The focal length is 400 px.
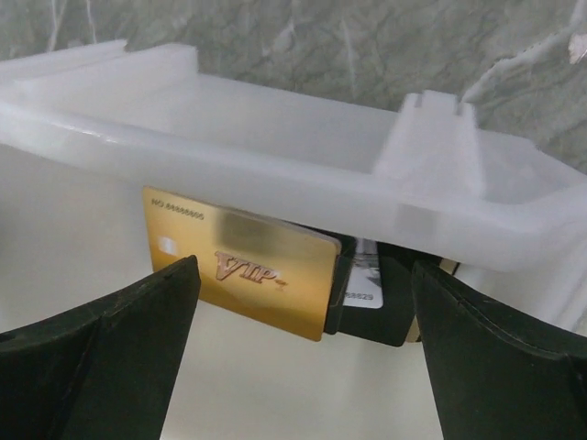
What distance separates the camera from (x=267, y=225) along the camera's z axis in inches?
5.74

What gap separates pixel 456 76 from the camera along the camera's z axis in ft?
0.475

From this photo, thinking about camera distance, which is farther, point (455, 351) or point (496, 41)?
point (496, 41)

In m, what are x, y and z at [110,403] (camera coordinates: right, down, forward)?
(-0.040, 0.041, 0.090)

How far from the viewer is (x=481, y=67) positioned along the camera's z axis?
14.1 centimetres

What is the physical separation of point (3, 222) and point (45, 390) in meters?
0.218

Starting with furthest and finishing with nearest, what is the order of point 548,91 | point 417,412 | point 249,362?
1. point 249,362
2. point 417,412
3. point 548,91

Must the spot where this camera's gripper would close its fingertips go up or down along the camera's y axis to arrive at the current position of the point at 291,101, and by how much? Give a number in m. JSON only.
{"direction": "up", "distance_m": 0.066}

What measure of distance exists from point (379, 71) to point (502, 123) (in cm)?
5.1

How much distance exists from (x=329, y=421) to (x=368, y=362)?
0.049 meters

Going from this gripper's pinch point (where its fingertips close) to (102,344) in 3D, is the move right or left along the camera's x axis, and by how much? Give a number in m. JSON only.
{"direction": "left", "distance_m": 0.044}

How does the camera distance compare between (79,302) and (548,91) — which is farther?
(79,302)

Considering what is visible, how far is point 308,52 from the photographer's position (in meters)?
0.160

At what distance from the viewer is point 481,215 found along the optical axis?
8.2cm

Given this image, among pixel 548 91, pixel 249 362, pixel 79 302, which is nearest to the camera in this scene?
pixel 548 91

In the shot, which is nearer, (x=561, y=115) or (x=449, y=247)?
(x=449, y=247)

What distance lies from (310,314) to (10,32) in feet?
0.667

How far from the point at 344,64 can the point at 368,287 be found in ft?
0.295

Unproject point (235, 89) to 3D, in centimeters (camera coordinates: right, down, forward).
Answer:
(-2.4, -5.5, 16.8)

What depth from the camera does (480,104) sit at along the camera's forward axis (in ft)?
0.474

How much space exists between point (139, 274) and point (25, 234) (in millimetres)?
78

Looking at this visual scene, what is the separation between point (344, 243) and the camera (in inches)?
5.77

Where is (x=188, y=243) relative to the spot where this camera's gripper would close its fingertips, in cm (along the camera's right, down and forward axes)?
(-4.6, -0.9, 1.3)

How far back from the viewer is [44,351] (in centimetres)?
7.0

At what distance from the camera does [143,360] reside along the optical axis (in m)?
0.106

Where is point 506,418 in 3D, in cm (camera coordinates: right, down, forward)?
(4.0, 3.7, 7.2)

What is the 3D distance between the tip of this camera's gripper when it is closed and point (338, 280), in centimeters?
1.5
